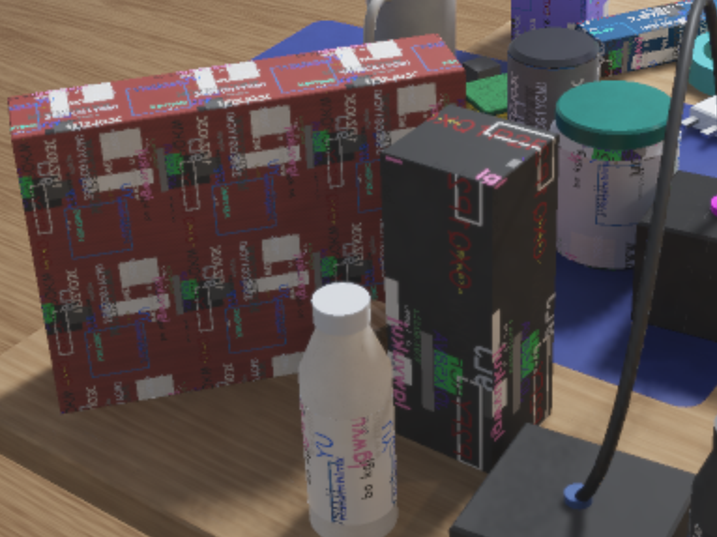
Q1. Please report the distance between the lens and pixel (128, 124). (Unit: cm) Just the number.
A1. 84.8

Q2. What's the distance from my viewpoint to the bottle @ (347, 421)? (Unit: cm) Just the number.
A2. 78.8

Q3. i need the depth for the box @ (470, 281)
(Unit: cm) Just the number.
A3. 81.6

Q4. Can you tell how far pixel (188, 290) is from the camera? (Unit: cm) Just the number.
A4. 91.7

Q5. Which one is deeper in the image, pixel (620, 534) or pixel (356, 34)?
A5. pixel (356, 34)

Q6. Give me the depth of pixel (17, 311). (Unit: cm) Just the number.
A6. 252.2

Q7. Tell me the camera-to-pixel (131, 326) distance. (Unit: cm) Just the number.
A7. 92.0

